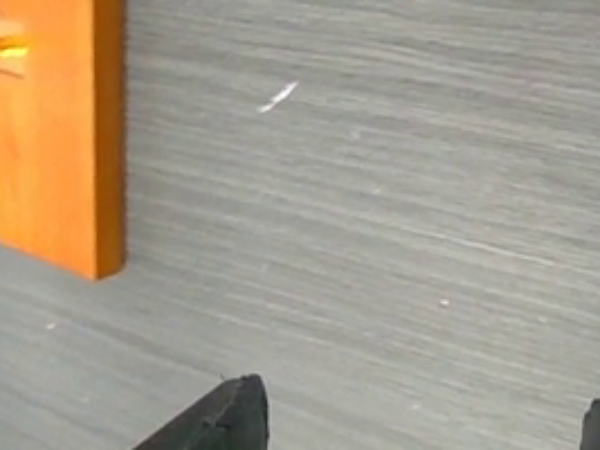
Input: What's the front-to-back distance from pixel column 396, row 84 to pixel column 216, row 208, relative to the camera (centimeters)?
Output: around 7.7 cm
